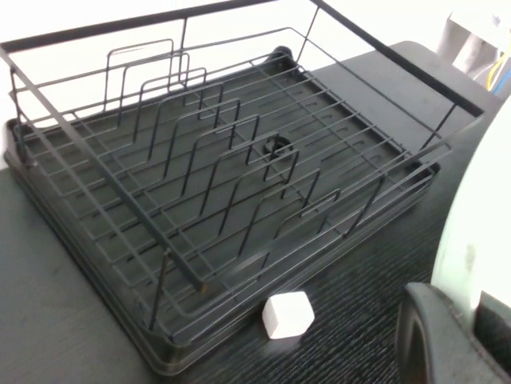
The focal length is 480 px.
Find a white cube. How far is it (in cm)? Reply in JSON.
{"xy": [287, 314], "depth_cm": 43.0}
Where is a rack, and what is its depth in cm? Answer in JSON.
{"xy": [200, 184], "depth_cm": 55.0}
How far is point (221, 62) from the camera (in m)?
0.68
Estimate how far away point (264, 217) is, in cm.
53.5
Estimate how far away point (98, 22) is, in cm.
50.4
